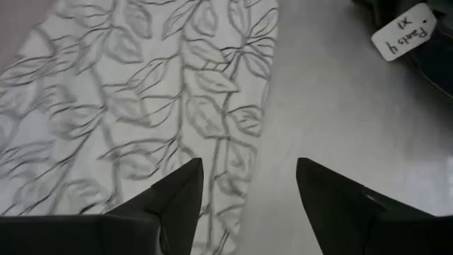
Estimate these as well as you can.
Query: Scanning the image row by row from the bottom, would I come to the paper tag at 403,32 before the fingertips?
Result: no
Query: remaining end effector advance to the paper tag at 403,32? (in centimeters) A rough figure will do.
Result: 16 centimeters
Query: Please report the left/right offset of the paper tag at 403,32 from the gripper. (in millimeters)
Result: right 170 millimeters
